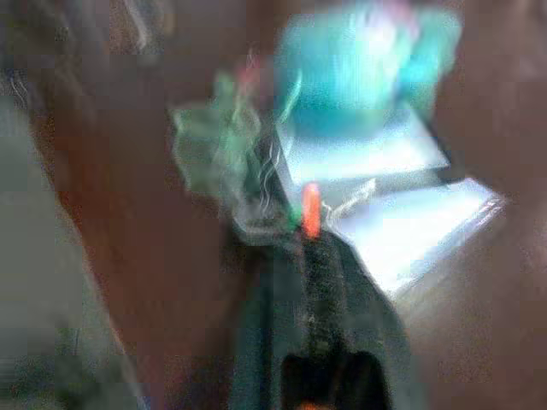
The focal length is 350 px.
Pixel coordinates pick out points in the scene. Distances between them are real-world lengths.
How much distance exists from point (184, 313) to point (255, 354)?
0.166ft

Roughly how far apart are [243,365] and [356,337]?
2.2 cm

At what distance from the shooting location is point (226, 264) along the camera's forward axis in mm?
114

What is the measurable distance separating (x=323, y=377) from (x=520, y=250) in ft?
0.326

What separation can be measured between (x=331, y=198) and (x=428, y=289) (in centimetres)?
4.3

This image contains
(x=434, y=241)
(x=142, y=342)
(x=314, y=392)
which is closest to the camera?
(x=314, y=392)

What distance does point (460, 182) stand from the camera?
13.5 centimetres

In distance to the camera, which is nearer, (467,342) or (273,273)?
(273,273)

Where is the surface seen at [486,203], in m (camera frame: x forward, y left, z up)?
(0.132, -0.081, -0.001)

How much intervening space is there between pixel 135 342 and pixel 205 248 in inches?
1.38

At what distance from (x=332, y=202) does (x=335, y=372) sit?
5.9cm

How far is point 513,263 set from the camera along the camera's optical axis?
12.1 centimetres

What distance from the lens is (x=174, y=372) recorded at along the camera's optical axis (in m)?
0.093

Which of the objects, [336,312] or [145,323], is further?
[145,323]

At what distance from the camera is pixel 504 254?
122mm

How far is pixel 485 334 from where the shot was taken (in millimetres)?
108

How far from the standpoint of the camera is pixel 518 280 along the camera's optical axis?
0.387 feet

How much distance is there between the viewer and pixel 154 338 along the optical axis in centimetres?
9.6

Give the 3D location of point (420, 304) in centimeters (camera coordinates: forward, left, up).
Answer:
(10.7, -4.6, -3.2)

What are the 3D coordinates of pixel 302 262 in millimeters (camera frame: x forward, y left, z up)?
(79, -7, -14)

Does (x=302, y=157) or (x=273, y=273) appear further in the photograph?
(x=302, y=157)

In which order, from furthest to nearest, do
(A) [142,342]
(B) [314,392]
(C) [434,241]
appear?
(C) [434,241], (A) [142,342], (B) [314,392]

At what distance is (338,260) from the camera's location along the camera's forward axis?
0.081 m
